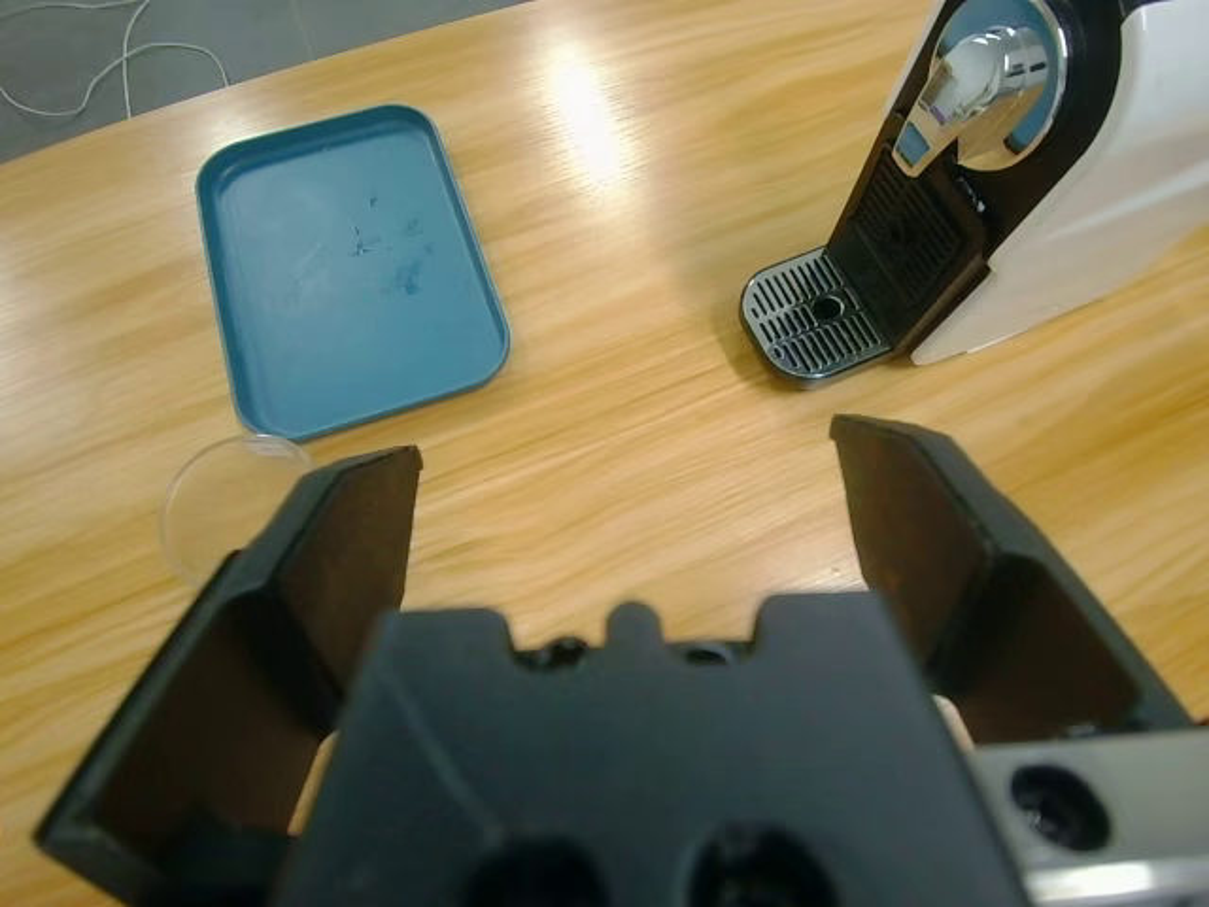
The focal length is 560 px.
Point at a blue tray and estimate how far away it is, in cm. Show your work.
Location: (354, 293)
Opposite edges: (216, 307), (473, 230)
Span in pixels = √((473 - 216)² + (307 - 230)²) = 268 px
True span ≈ 17.1 cm
Distance = focal length · true span / span in pixels = 560 · 17.1 / 268 = 35.7 cm
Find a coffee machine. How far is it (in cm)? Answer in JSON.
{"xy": [1034, 171], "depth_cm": 22.2}
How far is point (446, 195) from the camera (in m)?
0.393
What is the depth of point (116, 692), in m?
0.297
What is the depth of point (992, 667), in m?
0.079
